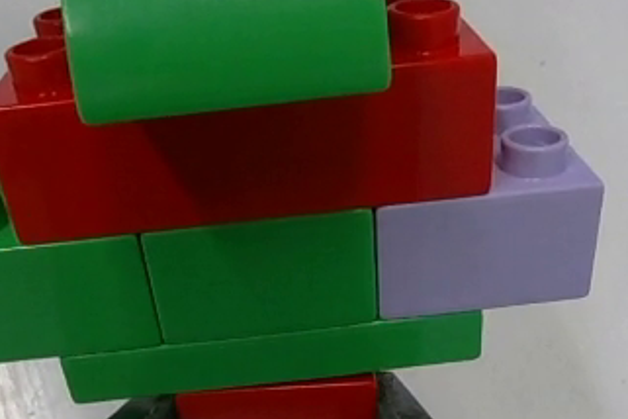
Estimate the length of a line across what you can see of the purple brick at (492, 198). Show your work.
True size ≈ 3.0 cm
Endpoints: (378, 210), (604, 188)
Size in the image = √((604 − 378)² + (210 − 188)²) = 227 px
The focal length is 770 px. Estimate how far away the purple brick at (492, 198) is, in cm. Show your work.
Depth = focal length × true size / size in the image = 770 × 3.0 / 227 = 10.2 cm
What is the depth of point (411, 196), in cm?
10.0
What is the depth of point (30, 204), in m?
0.099
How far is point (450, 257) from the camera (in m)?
0.105
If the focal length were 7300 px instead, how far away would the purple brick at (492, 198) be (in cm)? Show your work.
Depth = focal length × true size / size in the image = 7300 × 3.0 / 227 = 96.5 cm
